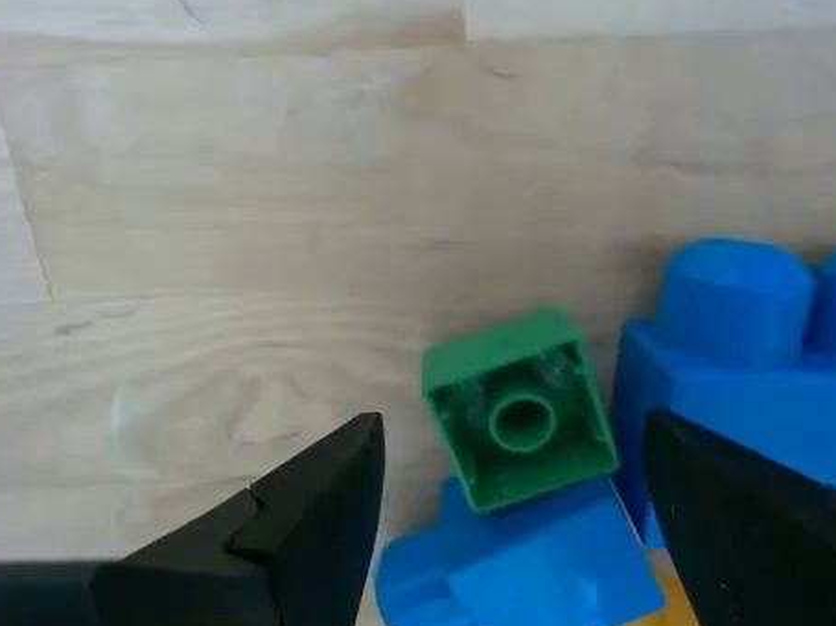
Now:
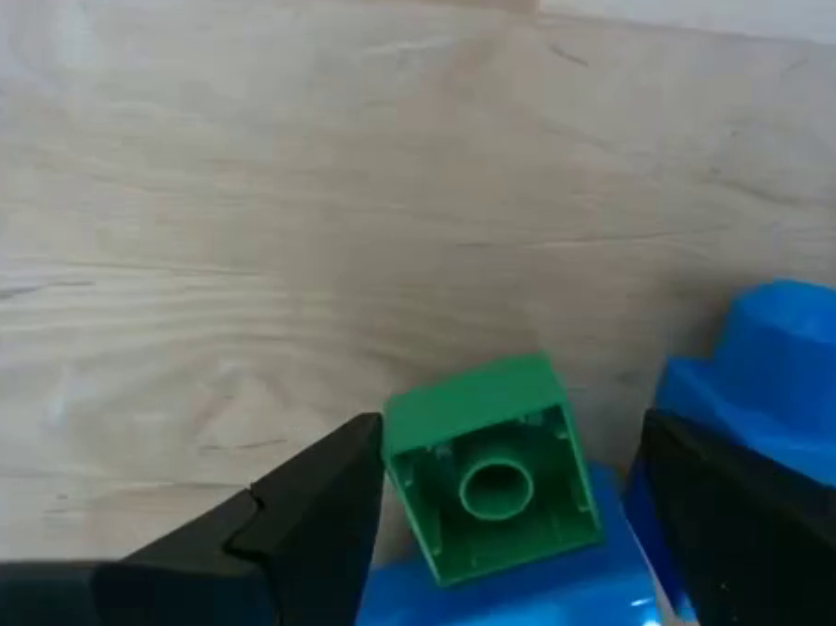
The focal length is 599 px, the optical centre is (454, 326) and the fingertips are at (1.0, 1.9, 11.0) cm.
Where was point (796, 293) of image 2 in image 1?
[720, 252]
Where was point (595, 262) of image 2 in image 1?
[549, 244]
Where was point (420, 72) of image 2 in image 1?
[379, 105]
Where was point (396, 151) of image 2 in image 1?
[369, 173]
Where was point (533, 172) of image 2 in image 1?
[486, 175]
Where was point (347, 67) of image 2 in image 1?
[318, 109]
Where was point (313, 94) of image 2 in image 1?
[295, 135]
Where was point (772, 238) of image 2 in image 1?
[701, 204]
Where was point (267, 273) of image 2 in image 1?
[276, 288]
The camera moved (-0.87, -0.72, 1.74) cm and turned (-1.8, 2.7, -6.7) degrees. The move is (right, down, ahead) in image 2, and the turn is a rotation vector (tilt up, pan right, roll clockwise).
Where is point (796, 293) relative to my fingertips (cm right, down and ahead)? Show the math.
Same point in image 1: (720, 252)
Lens distortion: small
Without the rotation = (720, 252) rotated by (1.8, -2.7, 6.7) degrees = (696, 264)
Parallax in x = 696 - 796 = -100 px
Pixels from centre = 696 - 454 = 242 px
Depth = (focal length * move right - pixels from centre * move ahead) / parallax = (599 * (-0.87) - 242 * 1.74) / (-100) = (-521.13 - 421.08) / (-100) = -942.21 / (-100) = 9.4 cm
Right of the camera = (x - centre x) * depth / focal length = (796 - 454) * 9.4 / 599 = 5.4 cm
Down from the camera = (y - centre y) * depth / focal length = (293 - 326) * 9.4 / 599 = -0.5 cm
From the fingertips = (right, down, depth) - fingertips = (5.4, -0.5, 9.4) - (1.0, 1.9, 11.0) = (4.4, -2.4, -1.6) cm
Would the fingertips close on that exact spot? no
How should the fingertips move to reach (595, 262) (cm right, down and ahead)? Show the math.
Same point in image 1: (549, 244)
Lens distortion: small
Without the rotation = (549, 244) rotated by (1.8, -2.7, 6.7) degrees = (531, 235)
Parallax in x = 531 - 595 = -64 px
Pixels from centre = 531 - 454 = 77 px
Depth = (focal length * move right - pixels from centre * move ahead) / parallax = (599 * (-0.87) - 77 * 1.74) / (-64) = (-521.13 - 133.98) / (-64) = -655.11 / (-64) = 10.2 cm
Right of the camera = (x - centre x) * depth / focal length = (595 - 454) * 10.2 / 599 = 2.4 cm
Down from the camera = (y - centre y) * depth / focal length = (262 - 326) * 10.2 / 599 = -1.1 cm
From the fingertips = (right, down, depth) - fingertips = (2.4, -1.1, 10.2) - (1.0, 1.9, 11.0) = (1.4, -3.0, -0.8) cm
Would the fingertips close on that exact spot? no
